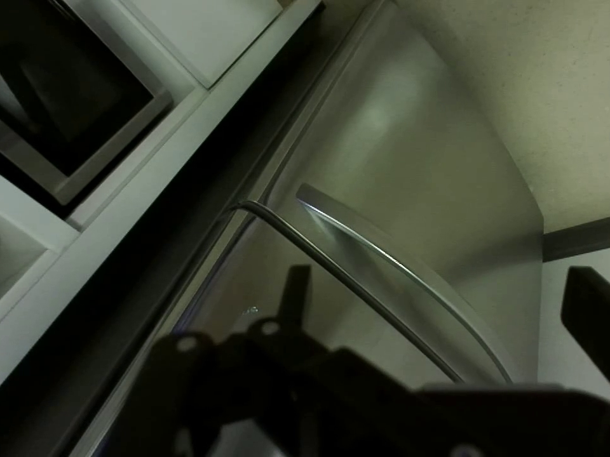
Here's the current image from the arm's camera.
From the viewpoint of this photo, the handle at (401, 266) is 597 mm away.
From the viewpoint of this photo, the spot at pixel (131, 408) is 91 mm away.
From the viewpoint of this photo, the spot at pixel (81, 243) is 519 mm away.
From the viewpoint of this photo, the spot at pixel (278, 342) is 111 mm away.
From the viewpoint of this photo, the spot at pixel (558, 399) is 89 mm away.
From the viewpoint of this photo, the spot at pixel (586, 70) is 864 mm away.
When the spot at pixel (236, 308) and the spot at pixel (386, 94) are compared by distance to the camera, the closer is the spot at pixel (236, 308).
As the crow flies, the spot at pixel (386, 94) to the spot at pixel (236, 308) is 446 mm.
